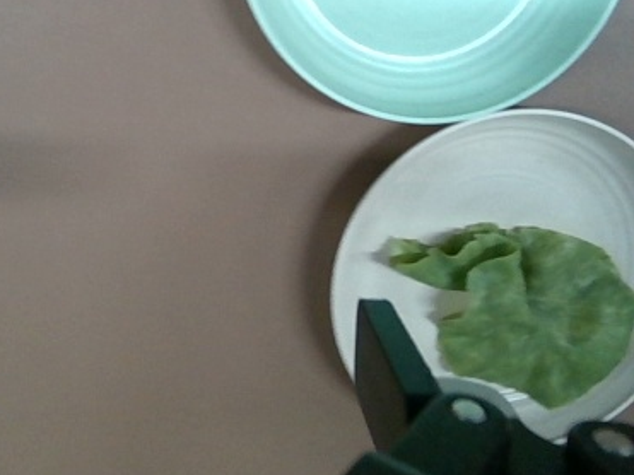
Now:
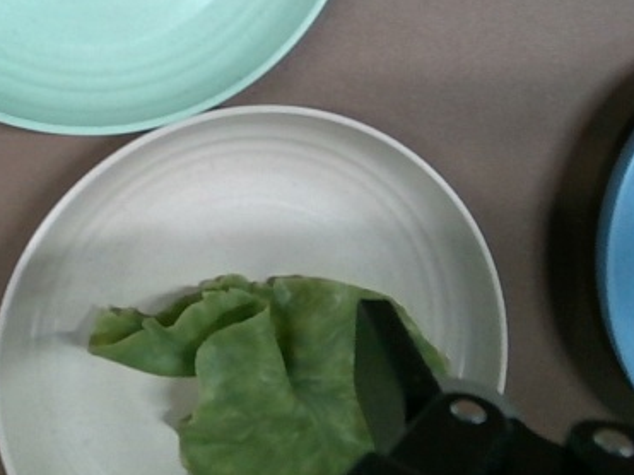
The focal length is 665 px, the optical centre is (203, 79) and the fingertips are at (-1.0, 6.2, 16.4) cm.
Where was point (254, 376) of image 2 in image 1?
[506, 294]
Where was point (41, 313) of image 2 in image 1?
[356, 239]
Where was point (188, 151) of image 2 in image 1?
[470, 134]
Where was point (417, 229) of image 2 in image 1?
[630, 202]
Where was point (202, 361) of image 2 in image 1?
[471, 281]
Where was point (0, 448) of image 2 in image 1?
[335, 325]
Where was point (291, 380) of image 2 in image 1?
[527, 299]
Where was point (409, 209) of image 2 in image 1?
[626, 187]
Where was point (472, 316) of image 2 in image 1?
out of view
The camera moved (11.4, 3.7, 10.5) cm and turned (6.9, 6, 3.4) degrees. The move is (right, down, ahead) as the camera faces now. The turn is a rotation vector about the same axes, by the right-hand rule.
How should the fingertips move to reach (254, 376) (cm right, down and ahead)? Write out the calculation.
Match in image 1: (506, 294)
Lens distortion: small
Corrected for the turn = (506, 294) rotated by (-6.9, -6, -3.4) degrees = (451, 358)
Shift in x = 451 − 254 = 197 px
Pixels from centre = 451 − 203 = 248 px
Depth = (focal length × move right − pixels from centre × move ahead) / shift = (665 × 11.4 − 248 × 10.5) / 197 = (7581 − 2604) / 197 = 4977 / 197 = 25.3 cm
Right of the camera = (x − centre x) × depth / focal length = (254 − 203) × 25.3 / 665 = 1.9 cm
Down from the camera = (y − centre y) × depth / focal length = (376 − 79) × 25.3 / 665 = 11.3 cm
From the fingertips = (right, down, depth) − fingertips = (1.9, 11.3, 25.3) − (-1.0, 6.2, 16.4) = (2.9, 5.1, 8.9) cm
Is that point where the fingertips would close? no
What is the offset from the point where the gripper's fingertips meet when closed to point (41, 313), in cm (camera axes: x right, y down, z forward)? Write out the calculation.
Match in image 1: (356, 239)
Lens distortion: small
Corrected for the turn = (356, 239) rotated by (-6.9, -6, -3.4) degrees = (300, 315)
Shift in x = 300 − 41 = 259 px
Pixels from centre = 300 − 203 = 97 px
Depth = (focal length × move right − pixels from centre × move ahead) / shift = (665 × 11.4 − 97 × 10.5) / 259 = (7581 − 1018.5) / 259 = 6562.5 / 259 = 25.3 cm
Right of the camera = (x − centre x) × depth / focal length = (41 − 203) × 25.3 / 665 = -6.2 cm
Down from the camera = (y − centre y) × depth / focal length = (313 − 79) × 25.3 / 665 = 8.9 cm
From the fingertips = (right, down, depth) − fingertips = (-6.2, 8.9, 25.3) − (-1.0, 6.2, 16.4) = (-5.2, 2.7, 8.9) cm
Is that point where the fingertips would close? no
